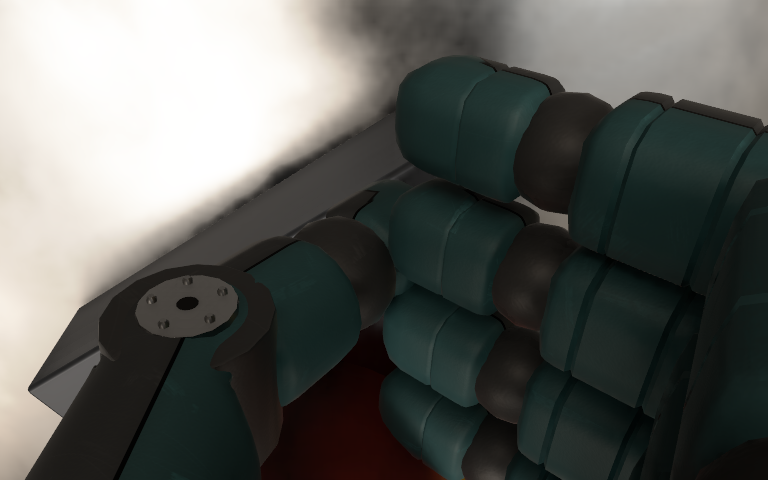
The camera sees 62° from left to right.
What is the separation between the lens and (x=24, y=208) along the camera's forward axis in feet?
0.82

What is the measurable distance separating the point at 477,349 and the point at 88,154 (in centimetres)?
17.3

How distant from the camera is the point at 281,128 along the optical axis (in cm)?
23.4

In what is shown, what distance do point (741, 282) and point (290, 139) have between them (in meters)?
0.19

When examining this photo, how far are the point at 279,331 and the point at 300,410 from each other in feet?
0.18

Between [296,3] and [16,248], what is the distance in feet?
0.51

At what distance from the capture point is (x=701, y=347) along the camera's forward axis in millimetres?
77

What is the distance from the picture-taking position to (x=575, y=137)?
108 mm

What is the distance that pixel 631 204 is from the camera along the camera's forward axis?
102 mm

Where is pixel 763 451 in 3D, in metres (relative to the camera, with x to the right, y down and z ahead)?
(0.031, 0.017, 0.051)

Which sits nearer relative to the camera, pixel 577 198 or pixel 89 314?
pixel 577 198

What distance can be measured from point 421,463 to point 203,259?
107mm

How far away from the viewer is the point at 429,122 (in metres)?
0.12

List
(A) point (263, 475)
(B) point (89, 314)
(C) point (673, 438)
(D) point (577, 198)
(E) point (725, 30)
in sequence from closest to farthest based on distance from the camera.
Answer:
(C) point (673, 438) < (D) point (577, 198) < (A) point (263, 475) < (E) point (725, 30) < (B) point (89, 314)

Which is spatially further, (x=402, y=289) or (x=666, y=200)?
(x=402, y=289)

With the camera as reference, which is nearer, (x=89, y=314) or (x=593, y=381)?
(x=593, y=381)

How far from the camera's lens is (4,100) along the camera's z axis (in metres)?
0.23

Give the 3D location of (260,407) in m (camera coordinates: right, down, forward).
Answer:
(-0.023, 0.031, 0.120)

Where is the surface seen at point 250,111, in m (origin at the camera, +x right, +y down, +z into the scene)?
(-0.048, -0.047, 0.231)

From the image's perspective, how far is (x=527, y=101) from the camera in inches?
4.44

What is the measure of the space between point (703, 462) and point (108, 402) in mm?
81

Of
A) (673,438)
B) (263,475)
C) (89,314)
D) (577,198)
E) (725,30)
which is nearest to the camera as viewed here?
(673,438)

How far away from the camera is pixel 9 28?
0.21 metres
